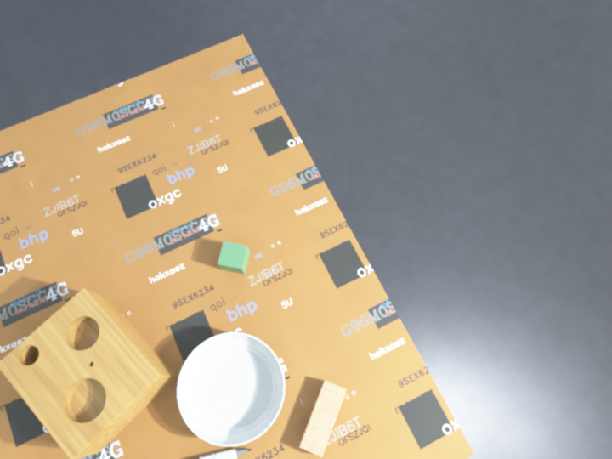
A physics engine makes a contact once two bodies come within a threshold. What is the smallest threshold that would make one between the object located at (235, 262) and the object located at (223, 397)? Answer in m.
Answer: 0.070
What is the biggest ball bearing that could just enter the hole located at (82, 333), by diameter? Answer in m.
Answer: 0.033
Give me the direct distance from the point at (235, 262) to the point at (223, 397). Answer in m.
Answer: 0.142
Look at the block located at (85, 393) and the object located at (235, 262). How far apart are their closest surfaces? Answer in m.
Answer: 0.113
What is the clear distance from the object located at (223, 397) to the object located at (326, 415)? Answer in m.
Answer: 0.033
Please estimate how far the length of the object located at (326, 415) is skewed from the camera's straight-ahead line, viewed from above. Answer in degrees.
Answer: 23
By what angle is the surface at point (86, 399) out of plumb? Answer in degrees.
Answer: 90
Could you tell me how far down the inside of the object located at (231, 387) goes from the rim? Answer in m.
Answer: 0.025
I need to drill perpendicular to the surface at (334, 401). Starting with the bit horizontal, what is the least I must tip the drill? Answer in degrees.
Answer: 90
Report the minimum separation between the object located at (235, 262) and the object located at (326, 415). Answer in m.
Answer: 0.147
